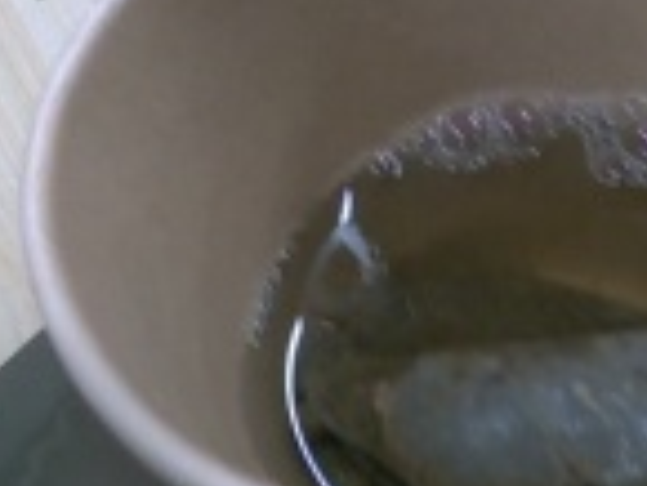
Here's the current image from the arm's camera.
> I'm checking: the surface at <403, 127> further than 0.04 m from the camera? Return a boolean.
True
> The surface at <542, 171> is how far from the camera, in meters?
The camera is 0.094 m from the surface at <542, 171>.
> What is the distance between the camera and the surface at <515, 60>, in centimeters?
It's about 9.3 cm away.
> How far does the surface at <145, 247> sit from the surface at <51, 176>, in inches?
Best guess: 0.4 in.
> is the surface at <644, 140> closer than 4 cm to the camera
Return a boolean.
False
